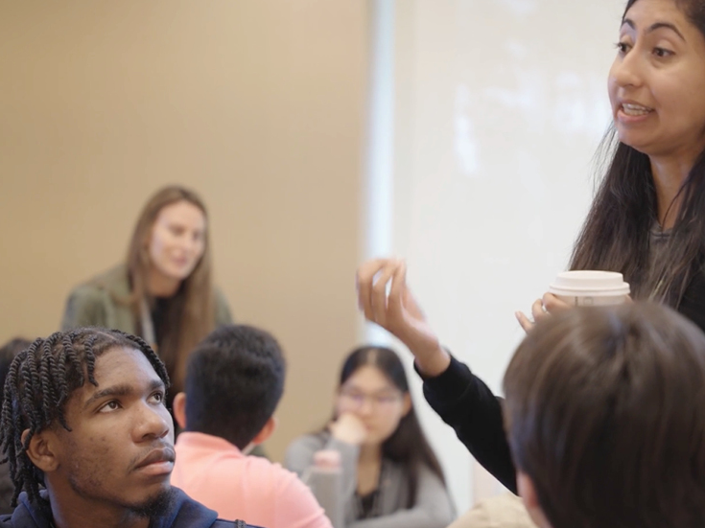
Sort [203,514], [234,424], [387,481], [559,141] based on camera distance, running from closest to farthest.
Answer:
[203,514] < [234,424] < [387,481] < [559,141]

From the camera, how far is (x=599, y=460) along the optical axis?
935 mm

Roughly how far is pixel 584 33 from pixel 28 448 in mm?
3455

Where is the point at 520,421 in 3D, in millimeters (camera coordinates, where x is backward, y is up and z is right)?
(-992, -158, 169)

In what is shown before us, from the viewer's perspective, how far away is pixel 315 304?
481 centimetres

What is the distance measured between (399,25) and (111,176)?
1.59m

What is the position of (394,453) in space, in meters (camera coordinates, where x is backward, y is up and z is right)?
(-3.62, -0.69, 0.15)

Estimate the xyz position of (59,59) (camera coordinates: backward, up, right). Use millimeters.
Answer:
(-4880, 1005, -1438)

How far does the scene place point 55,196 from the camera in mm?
4896

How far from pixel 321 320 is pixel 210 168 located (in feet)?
3.03

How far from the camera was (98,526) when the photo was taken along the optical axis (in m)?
1.67

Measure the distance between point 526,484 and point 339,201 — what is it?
3.83 meters

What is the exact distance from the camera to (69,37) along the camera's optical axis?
4877 mm

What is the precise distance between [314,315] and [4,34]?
2.06m

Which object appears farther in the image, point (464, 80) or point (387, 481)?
point (464, 80)

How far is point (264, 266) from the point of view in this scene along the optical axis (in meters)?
4.83

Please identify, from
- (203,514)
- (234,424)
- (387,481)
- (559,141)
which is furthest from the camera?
(559,141)

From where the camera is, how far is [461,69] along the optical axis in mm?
4543

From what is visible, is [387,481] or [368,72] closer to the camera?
[387,481]

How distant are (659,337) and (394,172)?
378 centimetres

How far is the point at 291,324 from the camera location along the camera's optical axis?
4.80m

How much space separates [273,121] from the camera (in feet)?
15.8
